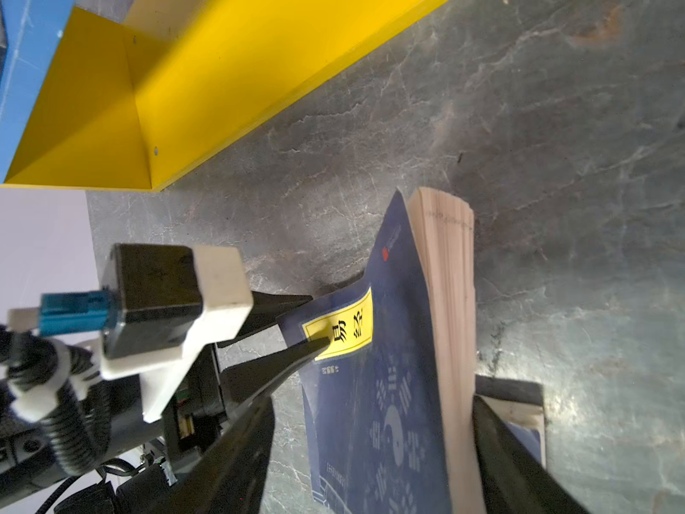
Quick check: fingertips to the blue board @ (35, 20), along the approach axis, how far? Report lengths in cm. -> ~9.3cm
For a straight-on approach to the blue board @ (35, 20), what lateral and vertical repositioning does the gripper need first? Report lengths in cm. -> left by 14.2cm / up by 11.3cm
